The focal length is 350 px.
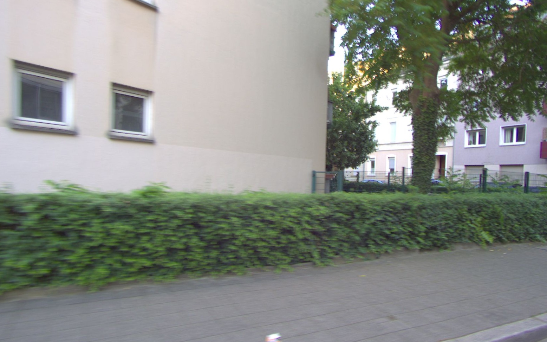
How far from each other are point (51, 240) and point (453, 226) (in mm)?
7085

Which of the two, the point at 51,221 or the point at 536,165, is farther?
the point at 536,165

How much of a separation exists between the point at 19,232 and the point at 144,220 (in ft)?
4.24

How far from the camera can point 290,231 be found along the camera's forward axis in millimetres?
5237

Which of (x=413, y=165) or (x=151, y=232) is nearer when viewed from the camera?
(x=151, y=232)

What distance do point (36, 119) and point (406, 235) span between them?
7.67 meters

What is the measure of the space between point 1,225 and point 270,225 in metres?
3.24

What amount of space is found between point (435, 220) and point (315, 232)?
279 centimetres

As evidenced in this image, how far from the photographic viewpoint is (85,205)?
13.3 ft

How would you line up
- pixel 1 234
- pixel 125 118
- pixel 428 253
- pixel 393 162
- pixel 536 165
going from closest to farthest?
pixel 1 234, pixel 428 253, pixel 125 118, pixel 536 165, pixel 393 162

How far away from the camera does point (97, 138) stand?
264 inches

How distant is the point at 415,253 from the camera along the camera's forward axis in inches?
265

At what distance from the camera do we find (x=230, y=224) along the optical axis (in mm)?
4725

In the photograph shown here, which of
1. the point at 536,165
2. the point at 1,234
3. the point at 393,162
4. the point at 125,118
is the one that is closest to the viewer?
the point at 1,234

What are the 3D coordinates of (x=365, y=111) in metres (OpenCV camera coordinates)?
(5.25, -3.26, 19.89)

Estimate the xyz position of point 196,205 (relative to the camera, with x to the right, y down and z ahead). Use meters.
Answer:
(-1.03, 0.45, 4.59)

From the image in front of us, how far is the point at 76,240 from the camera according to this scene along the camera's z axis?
13.4 feet

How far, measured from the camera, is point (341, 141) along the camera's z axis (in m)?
21.0

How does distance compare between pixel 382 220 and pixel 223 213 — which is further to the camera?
pixel 382 220

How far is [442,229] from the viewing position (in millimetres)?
7035

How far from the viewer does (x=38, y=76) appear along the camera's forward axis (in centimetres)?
604

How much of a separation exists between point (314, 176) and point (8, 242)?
10080 millimetres

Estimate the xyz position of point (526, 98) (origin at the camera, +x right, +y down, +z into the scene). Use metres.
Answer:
(7.87, -2.14, 10.93)
